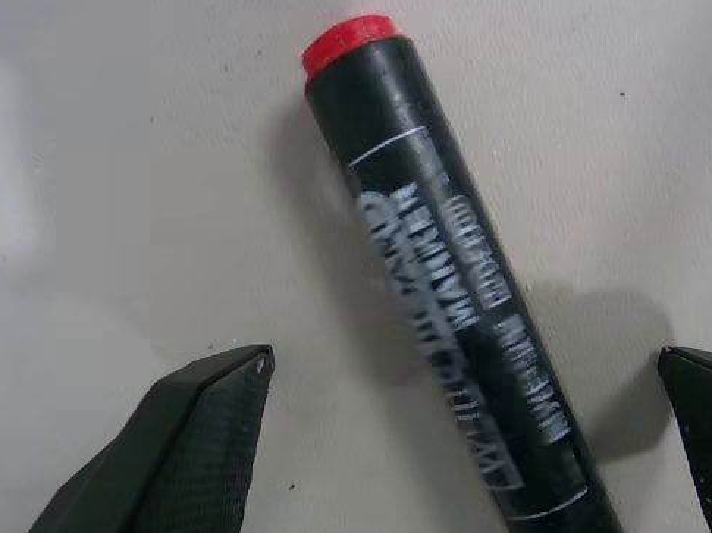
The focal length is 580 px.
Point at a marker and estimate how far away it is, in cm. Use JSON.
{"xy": [370, 96], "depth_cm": 8.1}
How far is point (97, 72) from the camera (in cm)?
9.6
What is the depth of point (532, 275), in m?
0.100
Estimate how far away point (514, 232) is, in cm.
10.0
